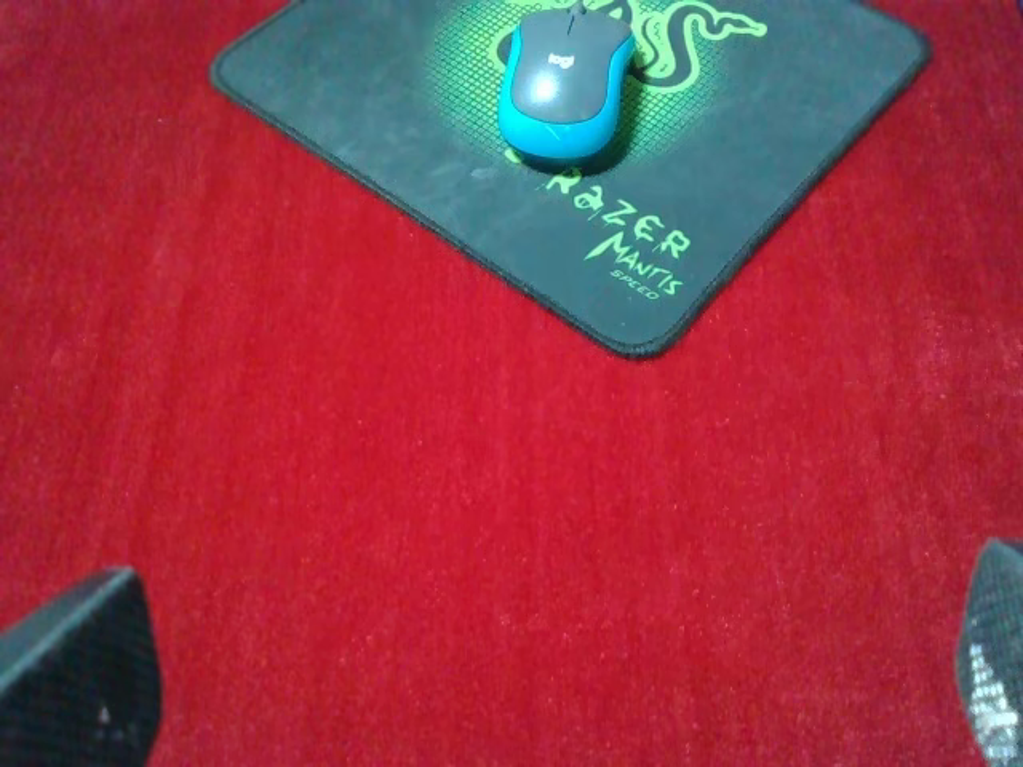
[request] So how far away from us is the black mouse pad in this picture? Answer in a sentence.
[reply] Its depth is about 46.2 cm.
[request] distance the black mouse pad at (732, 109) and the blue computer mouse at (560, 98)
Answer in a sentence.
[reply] I'd say 9.1 cm.
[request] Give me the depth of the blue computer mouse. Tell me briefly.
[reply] Around 42.4 cm.
